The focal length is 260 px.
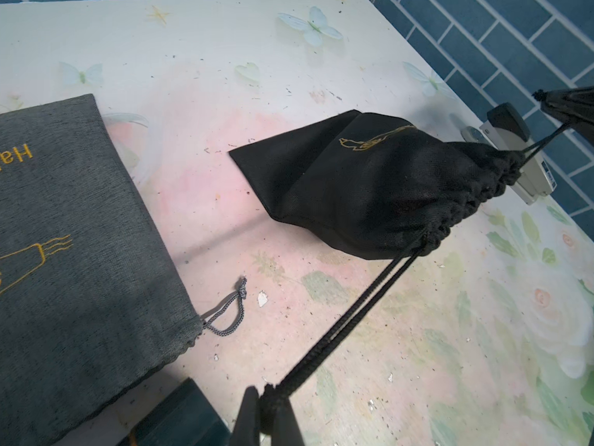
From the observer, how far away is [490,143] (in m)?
0.485

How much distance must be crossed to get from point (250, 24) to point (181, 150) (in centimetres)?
25.3

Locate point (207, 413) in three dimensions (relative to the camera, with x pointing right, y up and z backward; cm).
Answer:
(-4.7, -9.4, -12.6)

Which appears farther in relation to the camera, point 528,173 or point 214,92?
point 528,173

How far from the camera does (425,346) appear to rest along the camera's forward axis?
0.902 feet

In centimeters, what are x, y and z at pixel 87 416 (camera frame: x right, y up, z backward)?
(-12.9, -11.1, -13.7)

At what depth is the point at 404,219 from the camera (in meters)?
0.192

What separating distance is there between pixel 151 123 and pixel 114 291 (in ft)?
0.559

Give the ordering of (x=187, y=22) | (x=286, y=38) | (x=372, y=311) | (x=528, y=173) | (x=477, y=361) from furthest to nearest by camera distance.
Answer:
1. (x=528, y=173)
2. (x=286, y=38)
3. (x=187, y=22)
4. (x=477, y=361)
5. (x=372, y=311)

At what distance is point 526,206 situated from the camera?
47.0 cm

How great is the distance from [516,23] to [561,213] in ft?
1.024

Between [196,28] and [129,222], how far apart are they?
11.36 inches

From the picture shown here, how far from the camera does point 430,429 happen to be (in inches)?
9.40

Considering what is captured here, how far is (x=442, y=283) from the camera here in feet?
1.056

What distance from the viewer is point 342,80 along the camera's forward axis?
1.400 feet

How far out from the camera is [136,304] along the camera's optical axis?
16.5cm

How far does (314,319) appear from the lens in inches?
9.42

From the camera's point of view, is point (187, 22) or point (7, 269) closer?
point (7, 269)

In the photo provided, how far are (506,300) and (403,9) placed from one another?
573mm

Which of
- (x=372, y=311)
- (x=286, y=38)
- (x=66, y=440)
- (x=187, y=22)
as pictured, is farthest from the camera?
(x=286, y=38)

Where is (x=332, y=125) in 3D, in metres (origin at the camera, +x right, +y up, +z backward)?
(0.042, 0.113, -0.343)

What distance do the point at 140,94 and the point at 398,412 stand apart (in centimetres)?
38.8
